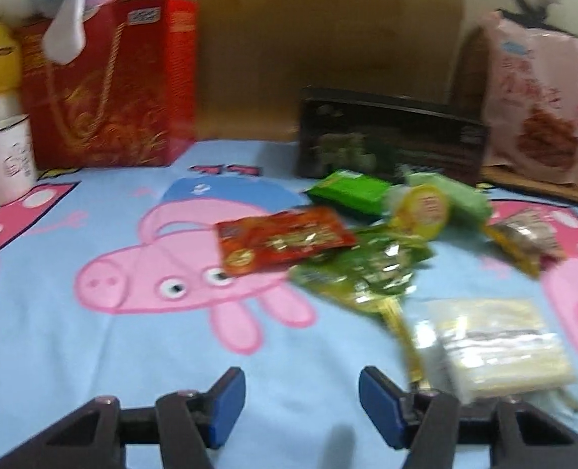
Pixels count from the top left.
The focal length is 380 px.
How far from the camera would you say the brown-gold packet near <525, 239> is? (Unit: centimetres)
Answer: 26.1 centimetres
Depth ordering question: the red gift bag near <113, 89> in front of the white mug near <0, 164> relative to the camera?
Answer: Nope
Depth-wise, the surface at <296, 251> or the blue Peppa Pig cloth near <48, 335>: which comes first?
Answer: The blue Peppa Pig cloth near <48, 335>
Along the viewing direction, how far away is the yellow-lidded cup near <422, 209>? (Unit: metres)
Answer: 0.278 metres
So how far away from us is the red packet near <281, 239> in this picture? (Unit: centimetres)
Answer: 25.9 centimetres
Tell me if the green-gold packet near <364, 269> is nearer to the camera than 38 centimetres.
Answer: Yep
